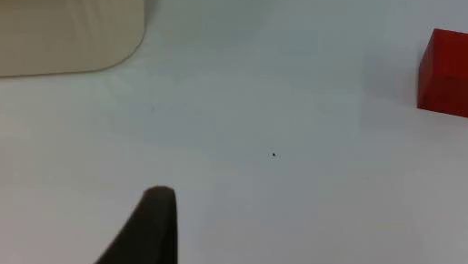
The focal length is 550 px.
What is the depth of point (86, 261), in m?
0.39
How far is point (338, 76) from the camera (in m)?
0.49
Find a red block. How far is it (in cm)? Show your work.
Pixel: (455, 74)
Opposite edges: (451, 113), (462, 32)
Size in pixels = √((462 − 451)² + (113 − 32)²) = 82 px
Real size ≈ 6.7 cm
Distance = focal length × real size / size in pixels = 550 × 6.7 / 82 = 44.9 cm
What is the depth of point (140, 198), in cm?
42.1
